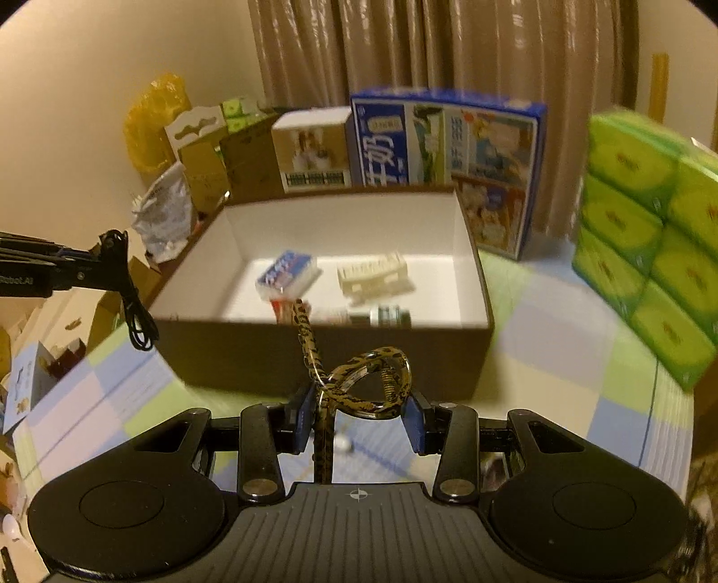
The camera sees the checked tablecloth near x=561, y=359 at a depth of 33.2 cm.
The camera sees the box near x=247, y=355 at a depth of 29.6 cm.
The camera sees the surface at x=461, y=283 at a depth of 40.6 cm.
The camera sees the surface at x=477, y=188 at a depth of 42.0 cm.
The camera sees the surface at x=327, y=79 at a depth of 130.7 cm.
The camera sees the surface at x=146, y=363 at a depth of 40.0 cm.
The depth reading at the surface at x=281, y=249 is 50.4 cm.
